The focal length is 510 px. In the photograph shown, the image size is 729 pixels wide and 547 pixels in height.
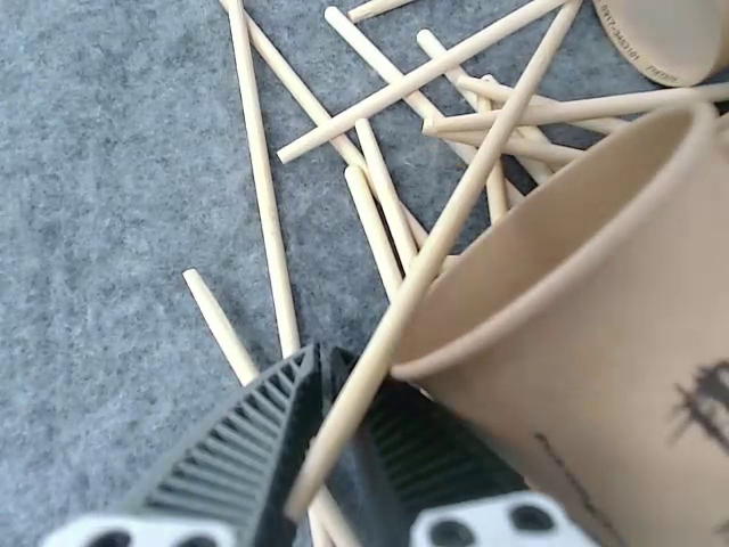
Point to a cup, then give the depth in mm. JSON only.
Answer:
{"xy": [592, 309], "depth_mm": 73}

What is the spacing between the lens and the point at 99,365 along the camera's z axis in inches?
6.21

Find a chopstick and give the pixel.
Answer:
(456, 218)

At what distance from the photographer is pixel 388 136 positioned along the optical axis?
0.563 feet

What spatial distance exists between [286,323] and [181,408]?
40 millimetres

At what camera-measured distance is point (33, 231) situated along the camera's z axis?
6.71 inches

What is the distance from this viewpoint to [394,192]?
0.160 meters

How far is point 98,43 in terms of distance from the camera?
7.42 inches

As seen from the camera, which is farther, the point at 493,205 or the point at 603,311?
the point at 493,205

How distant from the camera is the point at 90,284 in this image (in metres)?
0.164

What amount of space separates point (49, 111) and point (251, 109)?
7.3cm

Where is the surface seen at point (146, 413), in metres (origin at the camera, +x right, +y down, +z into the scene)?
(-0.064, 0.041, 0.153)

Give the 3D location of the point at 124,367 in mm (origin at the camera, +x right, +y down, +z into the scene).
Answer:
(-72, 28, 157)

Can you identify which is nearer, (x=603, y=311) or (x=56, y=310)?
(x=603, y=311)

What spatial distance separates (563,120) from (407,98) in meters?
0.051

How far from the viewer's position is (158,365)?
6.16 inches

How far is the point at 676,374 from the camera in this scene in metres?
0.072

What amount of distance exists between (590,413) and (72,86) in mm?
195

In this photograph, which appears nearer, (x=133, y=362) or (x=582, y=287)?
(x=582, y=287)
